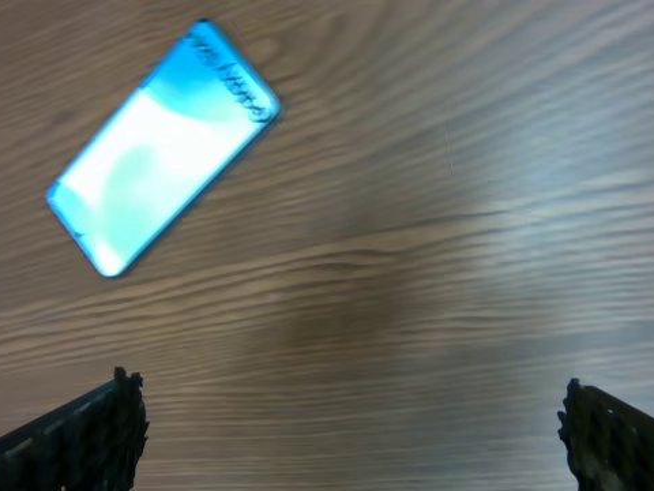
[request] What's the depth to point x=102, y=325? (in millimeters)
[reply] Roughly 306 millimeters from the viewpoint.
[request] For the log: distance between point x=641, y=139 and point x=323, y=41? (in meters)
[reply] roughly 0.170 meters
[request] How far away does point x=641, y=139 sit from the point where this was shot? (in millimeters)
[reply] That's 198 millimeters.
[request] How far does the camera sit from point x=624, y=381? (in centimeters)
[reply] Approximately 20.6 centimeters.
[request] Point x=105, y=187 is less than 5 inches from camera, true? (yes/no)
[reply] No
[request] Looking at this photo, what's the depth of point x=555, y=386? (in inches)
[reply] Depth: 8.5 inches.
